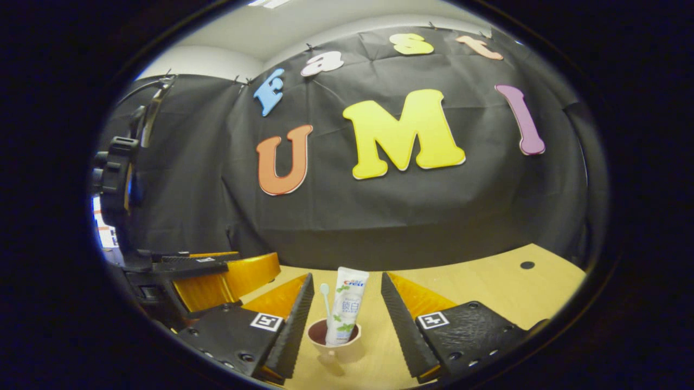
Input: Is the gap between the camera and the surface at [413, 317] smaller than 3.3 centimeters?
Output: No.
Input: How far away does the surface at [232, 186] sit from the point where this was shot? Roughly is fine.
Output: The camera is 75 centimeters from the surface at [232, 186].
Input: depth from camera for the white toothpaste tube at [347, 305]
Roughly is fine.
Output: 20 centimeters from the camera.
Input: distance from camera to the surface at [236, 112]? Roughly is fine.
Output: Maybe 79 centimeters.
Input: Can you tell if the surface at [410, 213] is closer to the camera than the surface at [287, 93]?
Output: Yes.
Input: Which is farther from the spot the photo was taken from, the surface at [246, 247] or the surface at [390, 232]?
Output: The surface at [246, 247], I'd say.
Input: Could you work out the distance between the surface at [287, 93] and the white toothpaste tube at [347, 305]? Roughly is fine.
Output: 96 centimeters
